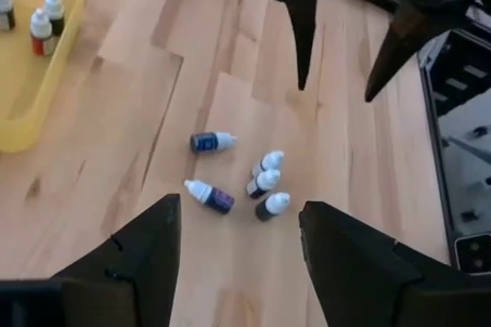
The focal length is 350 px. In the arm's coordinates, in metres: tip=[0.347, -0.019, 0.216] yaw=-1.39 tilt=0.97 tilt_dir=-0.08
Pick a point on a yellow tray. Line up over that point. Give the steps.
Yellow tray: at (4, 78)
Where the gripper would land: (135, 310)
Offset right in the picture ≈ -0.146 m
Offset up in the picture ≈ 0.187 m
Picture right, in the arm's axes = (cos(yaw), sin(yaw)) = (cos(-1.39), sin(-1.39)) = (0.180, -0.984)
Picture up, in the arm's axes = (-sin(yaw), cos(yaw)) = (0.984, 0.180)
Move = offset right × picture right + offset up × picture up = -0.146 × (0.180, -0.984) + 0.187 × (0.984, 0.180) = (0.158, 0.177) m
Goal = tip + move = (0.347, -0.019) + (0.158, 0.177) = (0.505, 0.158) m
Length of the move = √(0.158² + 0.177²) = 0.237 m
Already lined up (within 0.02 m)? 0.237 ≥ 0.02, so no
